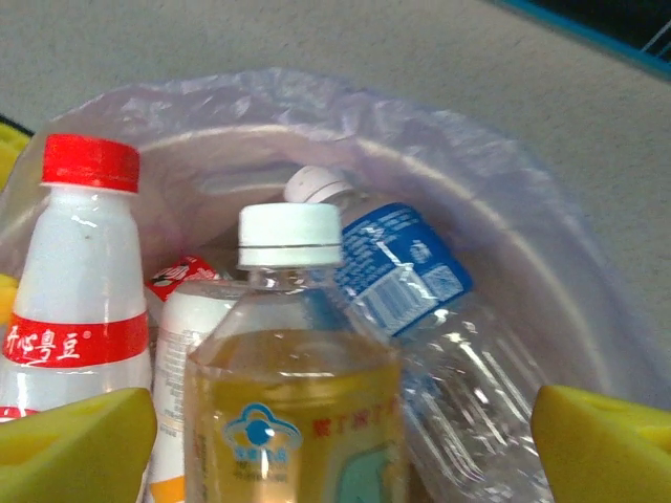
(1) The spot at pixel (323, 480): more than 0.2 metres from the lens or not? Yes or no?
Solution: no
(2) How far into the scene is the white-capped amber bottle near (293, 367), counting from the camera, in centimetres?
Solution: 10.5 centimetres
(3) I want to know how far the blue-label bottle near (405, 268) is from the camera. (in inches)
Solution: 5.9 inches
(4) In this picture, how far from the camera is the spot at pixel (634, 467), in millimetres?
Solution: 63 millimetres
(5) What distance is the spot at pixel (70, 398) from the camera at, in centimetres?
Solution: 12.9 centimetres
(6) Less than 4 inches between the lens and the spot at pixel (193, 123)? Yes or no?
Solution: no
